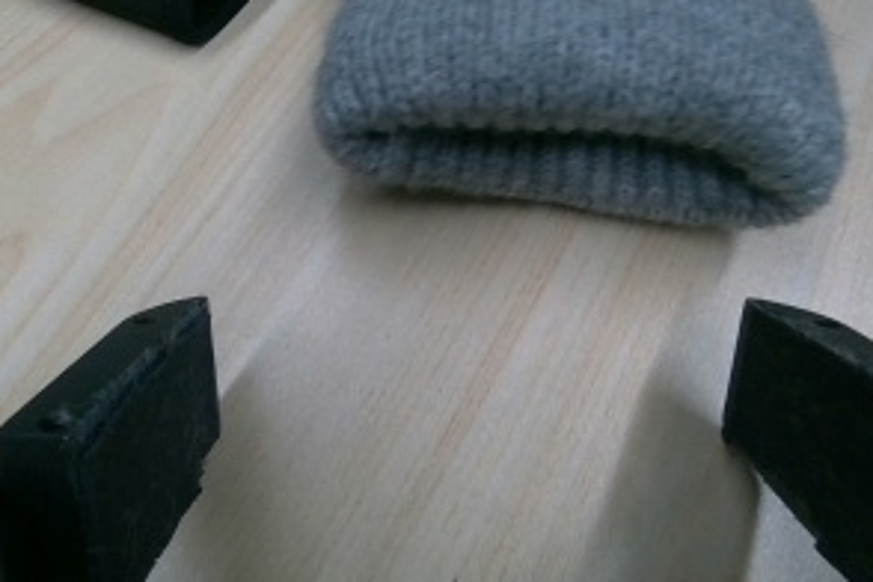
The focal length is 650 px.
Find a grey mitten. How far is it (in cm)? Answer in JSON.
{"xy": [592, 75], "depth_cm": 9.3}
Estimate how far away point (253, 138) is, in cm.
13.0
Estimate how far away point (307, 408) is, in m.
0.106
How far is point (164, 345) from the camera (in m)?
0.074
